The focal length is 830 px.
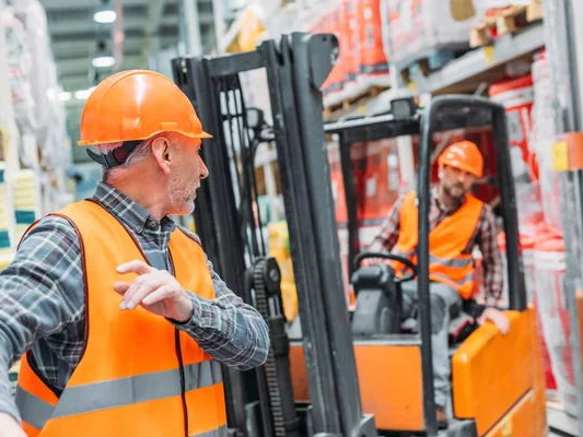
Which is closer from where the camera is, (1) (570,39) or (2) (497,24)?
(1) (570,39)

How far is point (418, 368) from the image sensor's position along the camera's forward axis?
376cm

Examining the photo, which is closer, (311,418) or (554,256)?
(311,418)

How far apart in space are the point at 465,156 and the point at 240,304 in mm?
2741

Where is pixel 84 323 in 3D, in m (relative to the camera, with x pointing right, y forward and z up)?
(-0.42, 1.71, -0.22)

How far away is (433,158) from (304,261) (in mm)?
3077

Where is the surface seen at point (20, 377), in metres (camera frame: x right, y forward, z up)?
(-0.58, 1.80, -0.34)

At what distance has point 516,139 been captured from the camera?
573cm

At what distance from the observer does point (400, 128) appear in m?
4.39

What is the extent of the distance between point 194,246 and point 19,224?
5.85 feet

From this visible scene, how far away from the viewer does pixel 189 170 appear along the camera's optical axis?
1.99 metres

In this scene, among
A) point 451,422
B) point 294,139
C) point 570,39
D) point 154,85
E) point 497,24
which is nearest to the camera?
point 154,85

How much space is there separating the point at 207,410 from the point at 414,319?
2368 millimetres

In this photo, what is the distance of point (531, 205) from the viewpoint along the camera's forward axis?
225 inches

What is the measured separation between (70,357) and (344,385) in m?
1.73

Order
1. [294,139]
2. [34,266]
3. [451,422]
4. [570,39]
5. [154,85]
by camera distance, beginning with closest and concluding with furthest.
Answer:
1. [34,266]
2. [154,85]
3. [294,139]
4. [451,422]
5. [570,39]

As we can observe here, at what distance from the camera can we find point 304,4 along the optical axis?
8.74 meters

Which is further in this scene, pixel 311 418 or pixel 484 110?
pixel 484 110

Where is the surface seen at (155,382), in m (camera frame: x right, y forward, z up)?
(-0.30, 1.82, -0.36)

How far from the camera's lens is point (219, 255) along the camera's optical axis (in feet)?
11.3

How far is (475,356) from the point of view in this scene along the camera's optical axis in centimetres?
392

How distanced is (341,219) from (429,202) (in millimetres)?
3828

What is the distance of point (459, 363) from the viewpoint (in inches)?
152
